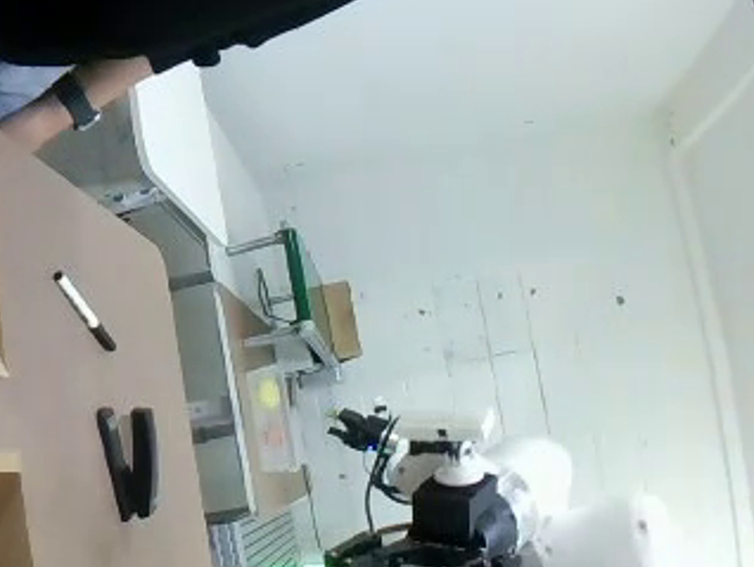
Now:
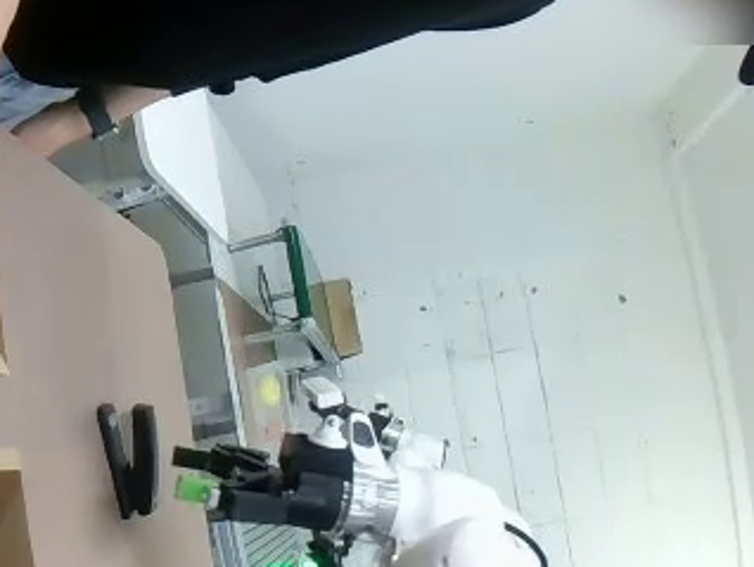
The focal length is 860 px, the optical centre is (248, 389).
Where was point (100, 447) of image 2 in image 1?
[99, 450]
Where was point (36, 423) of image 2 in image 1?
[35, 426]
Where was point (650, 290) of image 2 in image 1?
[649, 292]
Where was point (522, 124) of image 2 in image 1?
[521, 126]
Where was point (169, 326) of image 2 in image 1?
[168, 329]
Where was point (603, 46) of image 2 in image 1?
[601, 48]
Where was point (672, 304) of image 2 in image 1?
[670, 306]
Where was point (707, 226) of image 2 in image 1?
[706, 228]
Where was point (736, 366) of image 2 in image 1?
[734, 368]
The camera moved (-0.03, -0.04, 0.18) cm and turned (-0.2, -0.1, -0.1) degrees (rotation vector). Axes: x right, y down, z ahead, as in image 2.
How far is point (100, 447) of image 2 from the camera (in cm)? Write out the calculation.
Same point in image 1: (99, 450)
Lens distortion: small
Without the rotation = (99, 450) rotated by (0.2, 0.1, 0.1) degrees = (100, 447)
Parallax in x = 100 − 100 = 0 px, too small to triangulate
Depth ≈ 84.8 cm
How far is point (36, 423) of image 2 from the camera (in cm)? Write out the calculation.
Same point in image 1: (35, 426)
Lens distortion: small
Without the rotation = (35, 426) rotated by (0.2, 0.1, 0.1) degrees = (37, 423)
Parallax in x = 37 − 36 = 1 px, too small to triangulate
Depth ≈ 70.4 cm
